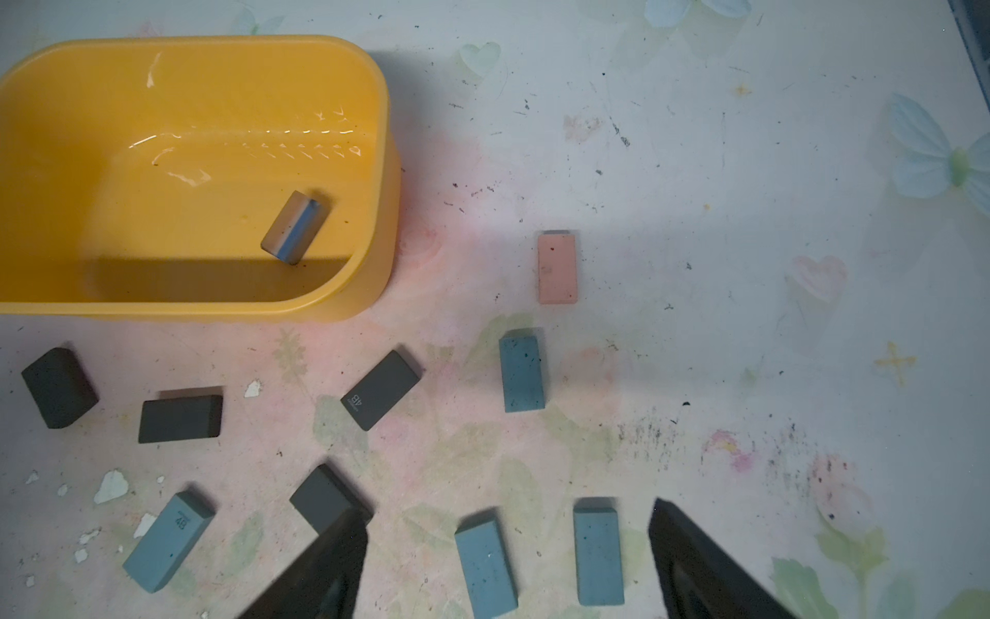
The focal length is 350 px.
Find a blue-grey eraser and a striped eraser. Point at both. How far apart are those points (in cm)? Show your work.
Blue-grey eraser: pixel (160, 553), depth ≈ 20.3 cm
Striped eraser: pixel (297, 224), depth ≈ 23.5 cm
Offset across the image ≈ 19.8 cm
Depth offset = 23.5 - 20.3 = 3.2 cm
Distance = √(offset across the image² + depth offset²) = √(19.8² + 3.2²) = 20.1 cm
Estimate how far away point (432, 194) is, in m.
0.261
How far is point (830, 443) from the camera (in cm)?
21.6
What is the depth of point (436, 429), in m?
0.224
